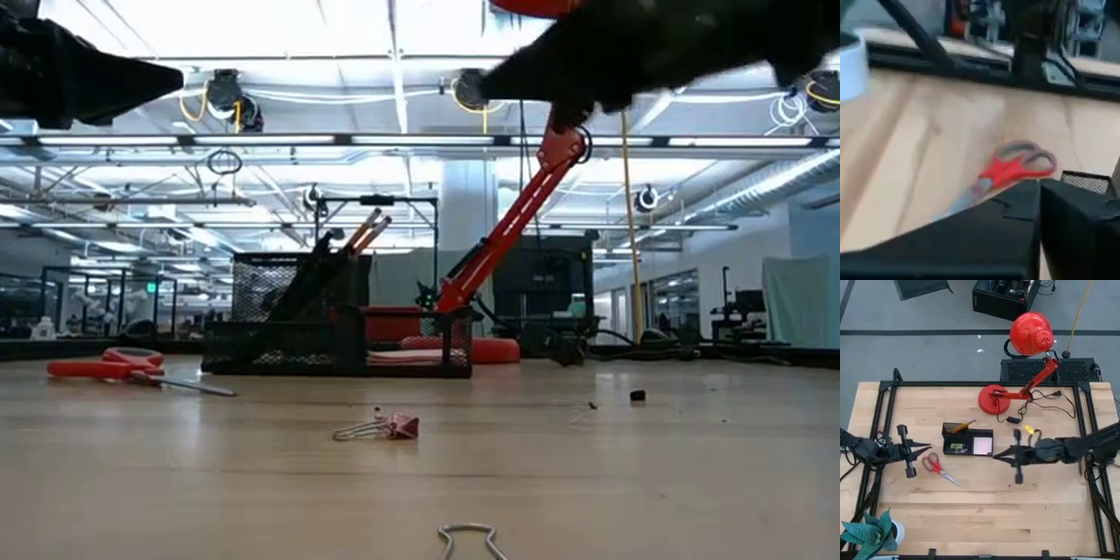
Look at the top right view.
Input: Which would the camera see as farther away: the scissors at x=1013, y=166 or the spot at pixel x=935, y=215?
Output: scissors at x=1013, y=166
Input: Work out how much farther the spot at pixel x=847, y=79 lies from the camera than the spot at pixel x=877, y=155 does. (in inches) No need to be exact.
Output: 3
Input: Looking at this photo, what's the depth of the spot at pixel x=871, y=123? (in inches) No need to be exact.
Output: 18
